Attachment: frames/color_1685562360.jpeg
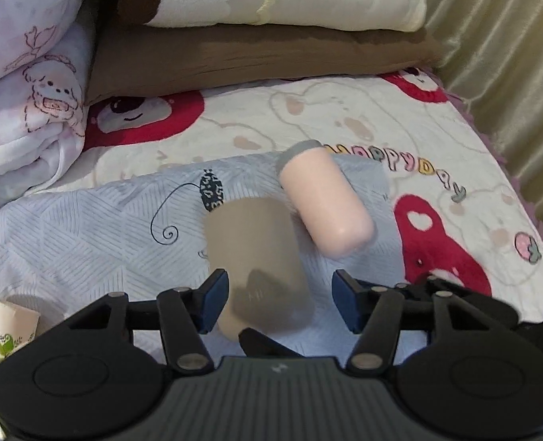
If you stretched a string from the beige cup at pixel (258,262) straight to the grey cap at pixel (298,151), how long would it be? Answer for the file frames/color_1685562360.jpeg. It comes to 132mm.
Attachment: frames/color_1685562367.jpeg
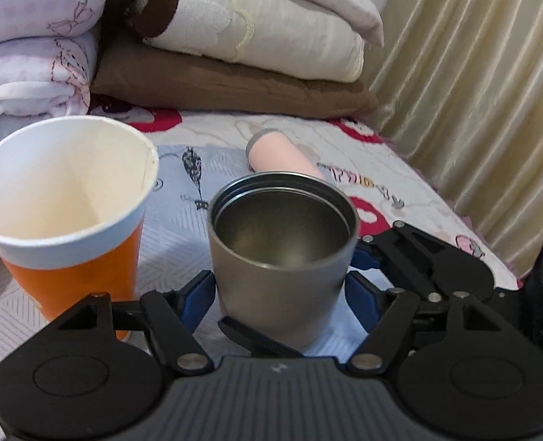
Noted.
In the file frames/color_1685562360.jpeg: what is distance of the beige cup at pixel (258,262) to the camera I'd estimate 206mm.
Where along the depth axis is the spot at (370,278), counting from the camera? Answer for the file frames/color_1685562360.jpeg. Around 293mm.
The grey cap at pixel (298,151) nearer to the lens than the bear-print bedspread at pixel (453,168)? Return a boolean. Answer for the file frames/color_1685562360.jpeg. true
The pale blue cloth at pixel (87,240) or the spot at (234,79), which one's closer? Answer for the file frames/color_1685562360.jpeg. The closer one is the pale blue cloth at pixel (87,240).
